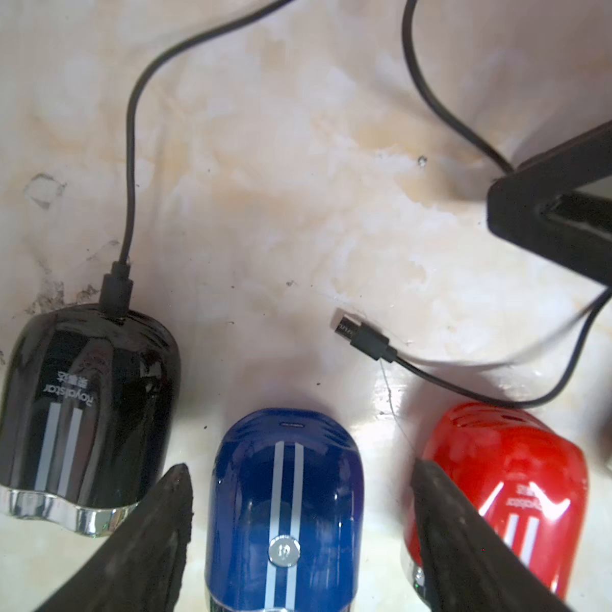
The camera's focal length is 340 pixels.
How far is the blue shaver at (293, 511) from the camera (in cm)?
11.2
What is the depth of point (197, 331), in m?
0.14
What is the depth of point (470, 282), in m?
0.13
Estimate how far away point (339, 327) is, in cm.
13.4
